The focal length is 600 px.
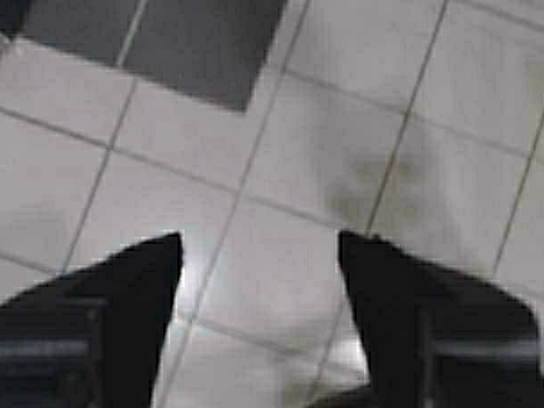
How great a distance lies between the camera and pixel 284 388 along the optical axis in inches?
47.30

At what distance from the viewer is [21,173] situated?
122.3 cm

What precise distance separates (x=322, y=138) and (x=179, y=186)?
312 mm

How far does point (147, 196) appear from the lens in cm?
122.4

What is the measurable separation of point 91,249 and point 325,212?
19.20 inches

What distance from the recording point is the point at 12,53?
1239 millimetres

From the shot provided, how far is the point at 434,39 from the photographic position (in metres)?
1.27

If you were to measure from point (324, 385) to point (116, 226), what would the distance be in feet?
1.77

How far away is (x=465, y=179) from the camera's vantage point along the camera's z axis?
124.9 cm

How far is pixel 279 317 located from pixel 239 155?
34.6 centimetres

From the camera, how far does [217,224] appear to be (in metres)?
1.22

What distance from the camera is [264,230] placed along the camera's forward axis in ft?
4.02

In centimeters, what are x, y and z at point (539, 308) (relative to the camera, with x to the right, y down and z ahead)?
(56.4, 22.2, 124.3)

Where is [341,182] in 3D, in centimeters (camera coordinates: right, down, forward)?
(14.6, -4.5, 123.8)

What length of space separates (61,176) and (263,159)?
0.42 m

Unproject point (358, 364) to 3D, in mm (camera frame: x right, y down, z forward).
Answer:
(178, 332, 1212)

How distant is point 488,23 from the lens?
4.166 ft

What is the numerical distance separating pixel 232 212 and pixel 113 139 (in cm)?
29.0
